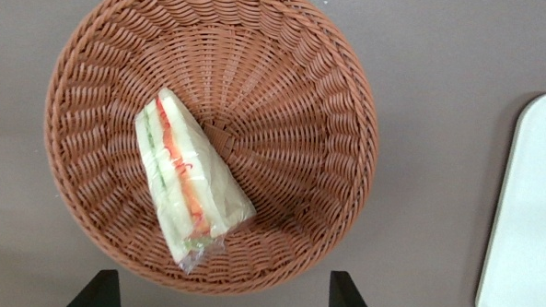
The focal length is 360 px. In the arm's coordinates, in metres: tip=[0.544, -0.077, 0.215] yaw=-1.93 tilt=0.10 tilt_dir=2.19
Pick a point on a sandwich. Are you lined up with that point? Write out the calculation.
Sandwich: pixel (191, 181)
Going straight down, the gripper lands at: (251, 165)
Gap right in the picture ≈ -0.042 m
Gap up in the picture ≈ 0.010 m, ignoring height (the point only appears below the landing spot because of the viewpoint)
Picture right, in the arm's axes = (cos(yaw), sin(yaw)) = (cos(-1.93), sin(-1.93)) = (-0.352, -0.936)
Picture up, in the arm's axes = (-sin(yaw), cos(yaw)) = (0.936, -0.352)
Move = gap right · picture right + gap up · picture up = -0.042 · (-0.352, -0.936) + 0.010 · (0.936, -0.352) = (0.024, 0.036) m
New position = tip + move = (0.544, -0.077) + (0.024, 0.036) = (0.568, -0.041) m
Distance to move = √(0.024² + 0.036²) = 0.043 m
Lined up (within 0.02 m)? 0.043 ≥ 0.02, so no
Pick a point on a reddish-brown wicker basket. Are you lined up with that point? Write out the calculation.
Reddish-brown wicker basket: pixel (307, 120)
Going straight down, the gripper lands at: (251, 165)
Gap right in the picture ≈ 0.054 m
Gap up in the picture ≈ 0.045 m
Picture right, in the arm's axes = (cos(yaw), sin(yaw)) = (cos(-1.93), sin(-1.93)) = (-0.352, -0.936)
Picture up, in the arm's axes = (-sin(yaw), cos(yaw)) = (0.936, -0.352)
Move = gap right · picture right + gap up · picture up = 0.054 · (-0.352, -0.936) + 0.045 · (0.936, -0.352) = (0.023, -0.066) m
New position = tip + move = (0.544, -0.077) + (0.023, -0.066) = (0.567, -0.143) m
Distance to move = √(0.023² + (-0.066)²) = 0.070 m
Lined up (within 0.02 m)? 0.070 ≥ 0.02, so no
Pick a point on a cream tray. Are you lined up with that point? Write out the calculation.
Cream tray: pixel (517, 231)
Going straight down, the gripper lands at: (251, 165)
Gap right in the picture ≈ 0.282 m
Gap up in the picture ≈ -0.076 m
Picture right, in the arm's axes = (cos(yaw), sin(yaw)) = (cos(-1.93), sin(-1.93)) = (-0.352, -0.936)
Picture up, in the arm's axes = (-sin(yaw), cos(yaw)) = (0.936, -0.352)
Move = gap right · picture right + gap up · picture up = 0.282 · (-0.352, -0.936) + (-0.076) · (0.936, -0.352) = (-0.170, -0.237) m
New position = tip + move = (0.544, -0.077) + (-0.170, -0.237) = (0.374, -0.314) m
Distance to move = √((-0.170)² + (-0.237)²) = 0.292 m
Lined up (within 0.02 m)? 0.292 ≥ 0.02, so no
